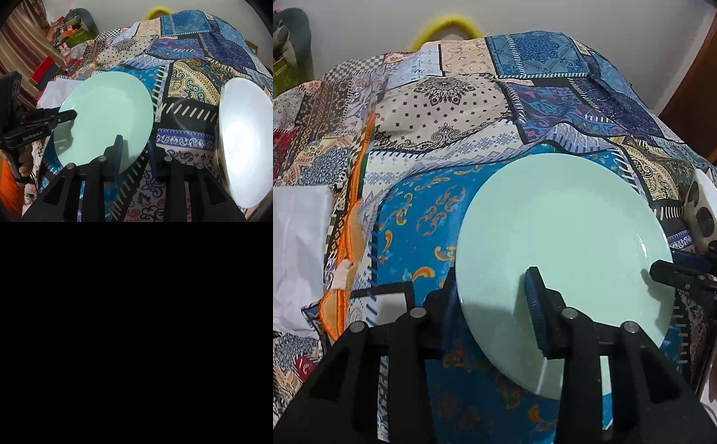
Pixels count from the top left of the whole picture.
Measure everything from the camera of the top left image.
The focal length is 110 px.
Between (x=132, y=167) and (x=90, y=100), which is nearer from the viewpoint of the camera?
(x=132, y=167)

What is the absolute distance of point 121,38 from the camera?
423mm

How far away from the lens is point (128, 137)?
12.4 cm

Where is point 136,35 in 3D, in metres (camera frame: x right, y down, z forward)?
(0.016, -0.393, 0.423)

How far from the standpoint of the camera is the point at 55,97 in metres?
0.489

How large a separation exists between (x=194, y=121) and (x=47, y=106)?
0.705 metres

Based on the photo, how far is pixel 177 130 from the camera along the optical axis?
0.350ft

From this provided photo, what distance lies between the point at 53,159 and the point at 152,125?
192 millimetres

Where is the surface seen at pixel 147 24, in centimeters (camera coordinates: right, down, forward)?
(7.8, -50.9, 43.7)

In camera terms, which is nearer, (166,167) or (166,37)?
(166,167)

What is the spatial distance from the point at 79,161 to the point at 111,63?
14.42 inches

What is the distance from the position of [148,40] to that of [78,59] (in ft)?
1.928

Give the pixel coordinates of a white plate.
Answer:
[246, 140]

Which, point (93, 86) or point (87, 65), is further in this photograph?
point (87, 65)

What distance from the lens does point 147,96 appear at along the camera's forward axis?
5.22 inches

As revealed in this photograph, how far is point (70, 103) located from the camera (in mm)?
182

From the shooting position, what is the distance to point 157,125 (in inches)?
4.79

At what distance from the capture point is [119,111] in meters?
0.144
